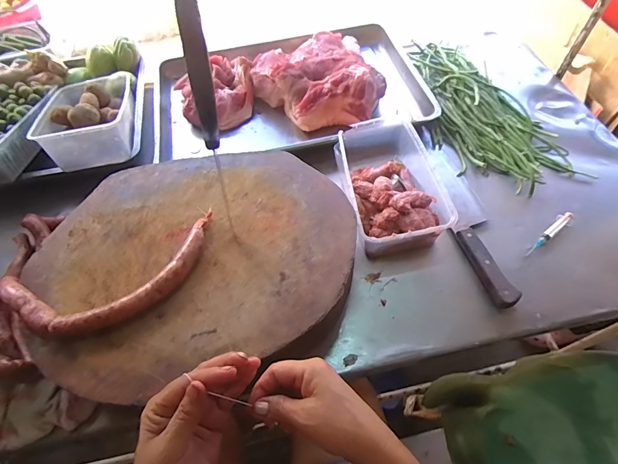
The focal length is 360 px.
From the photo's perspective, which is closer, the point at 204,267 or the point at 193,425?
the point at 193,425

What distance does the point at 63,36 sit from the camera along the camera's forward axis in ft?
3.283

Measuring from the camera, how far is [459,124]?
73.1 centimetres

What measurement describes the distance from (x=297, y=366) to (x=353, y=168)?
0.443m

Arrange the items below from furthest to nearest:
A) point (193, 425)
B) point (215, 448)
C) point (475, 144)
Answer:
point (475, 144)
point (215, 448)
point (193, 425)

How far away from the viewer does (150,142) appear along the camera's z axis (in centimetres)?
72.9

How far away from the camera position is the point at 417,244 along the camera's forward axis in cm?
58.5

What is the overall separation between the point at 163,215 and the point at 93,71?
0.547m

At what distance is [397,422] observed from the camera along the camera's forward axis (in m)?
0.965

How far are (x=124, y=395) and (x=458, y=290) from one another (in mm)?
487

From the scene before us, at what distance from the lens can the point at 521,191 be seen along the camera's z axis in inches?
25.63

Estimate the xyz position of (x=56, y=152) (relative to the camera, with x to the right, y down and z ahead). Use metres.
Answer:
(-0.446, -0.139, 0.630)

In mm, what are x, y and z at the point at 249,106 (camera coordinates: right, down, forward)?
(-133, -281, 800)

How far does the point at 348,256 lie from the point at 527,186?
1.258ft

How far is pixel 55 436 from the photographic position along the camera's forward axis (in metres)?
0.483

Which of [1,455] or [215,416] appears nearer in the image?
[215,416]

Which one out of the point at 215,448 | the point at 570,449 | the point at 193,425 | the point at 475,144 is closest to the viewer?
the point at 193,425

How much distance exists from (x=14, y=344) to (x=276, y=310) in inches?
14.97

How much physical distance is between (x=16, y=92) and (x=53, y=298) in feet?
1.647

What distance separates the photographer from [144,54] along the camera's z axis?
33.47 inches

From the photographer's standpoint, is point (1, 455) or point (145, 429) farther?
point (1, 455)

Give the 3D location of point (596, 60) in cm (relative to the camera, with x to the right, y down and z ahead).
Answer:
(102.3, -61.0, 126.9)

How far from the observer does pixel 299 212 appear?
551 millimetres
